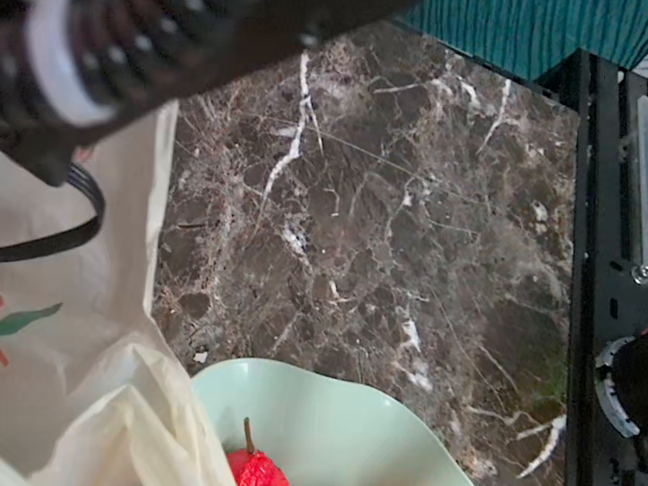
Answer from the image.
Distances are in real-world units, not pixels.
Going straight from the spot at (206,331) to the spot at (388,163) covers 18.5cm.
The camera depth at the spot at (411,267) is 40.4cm.
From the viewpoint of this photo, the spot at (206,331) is 32.9cm away.
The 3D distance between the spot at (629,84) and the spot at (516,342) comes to 30.1cm.
